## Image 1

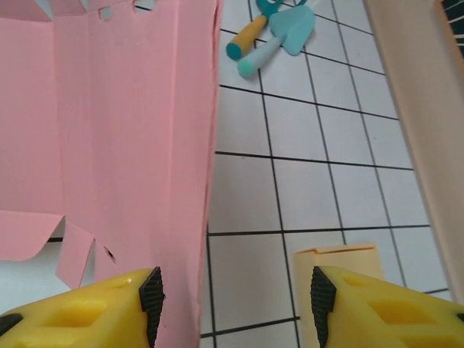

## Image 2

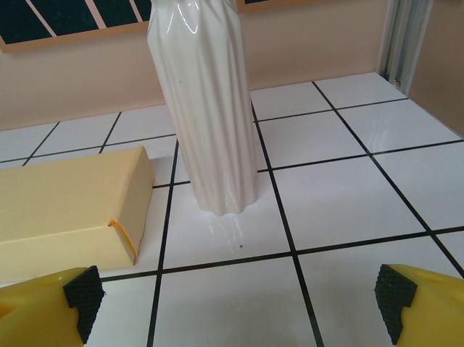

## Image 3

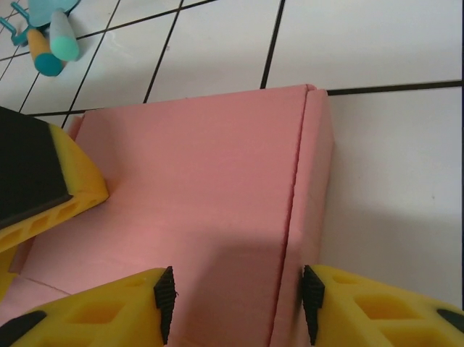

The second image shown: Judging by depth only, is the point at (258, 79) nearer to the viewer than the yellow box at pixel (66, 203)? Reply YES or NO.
NO
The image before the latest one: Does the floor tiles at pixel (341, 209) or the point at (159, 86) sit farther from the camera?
The point at (159, 86)
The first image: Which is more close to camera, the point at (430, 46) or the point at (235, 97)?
The point at (235, 97)
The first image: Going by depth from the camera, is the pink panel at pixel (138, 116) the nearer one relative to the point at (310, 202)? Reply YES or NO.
YES
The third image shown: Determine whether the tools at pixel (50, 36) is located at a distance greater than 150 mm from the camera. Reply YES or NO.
YES
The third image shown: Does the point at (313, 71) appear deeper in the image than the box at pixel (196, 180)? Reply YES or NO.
YES
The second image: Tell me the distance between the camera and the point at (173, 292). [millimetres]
197 mm
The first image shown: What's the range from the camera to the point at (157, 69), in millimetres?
117 mm
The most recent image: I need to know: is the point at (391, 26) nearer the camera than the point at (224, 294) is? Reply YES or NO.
NO
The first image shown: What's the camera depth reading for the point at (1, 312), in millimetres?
240 mm
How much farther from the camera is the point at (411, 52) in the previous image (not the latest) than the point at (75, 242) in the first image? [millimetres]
170 mm
